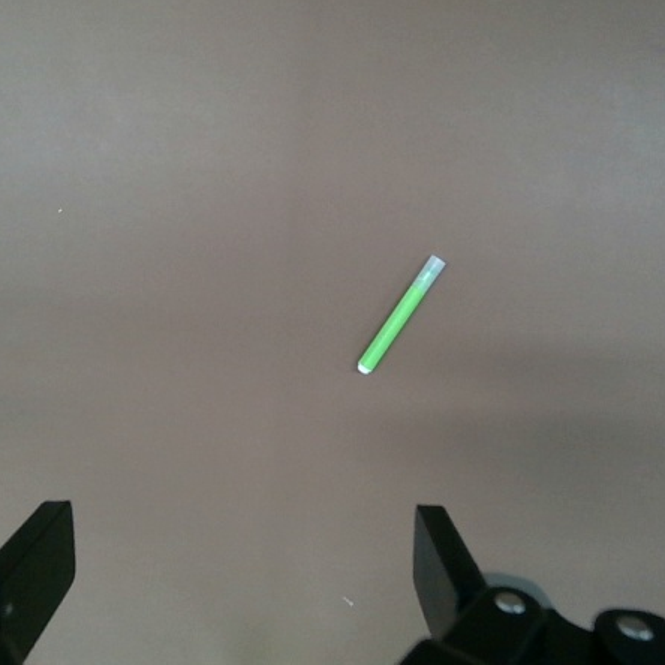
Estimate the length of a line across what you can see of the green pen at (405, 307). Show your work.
Actual span ≈ 13.3 cm
Edge pixels: (360, 372), (439, 259)
Apparent span = sqrt((439 - 360)^2 + (372 - 259)^2) = 138 px
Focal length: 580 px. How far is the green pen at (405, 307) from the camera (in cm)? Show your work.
Depth = focal length * actual span / apparent span = 580 * 13.3 / 138 = 55.9 cm
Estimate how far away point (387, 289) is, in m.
0.57
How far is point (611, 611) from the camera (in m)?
0.10
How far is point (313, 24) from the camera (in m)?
0.53
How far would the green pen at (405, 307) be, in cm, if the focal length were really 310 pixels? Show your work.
Depth = focal length * actual span / apparent span = 310 * 13.3 / 138 = 29.9 cm
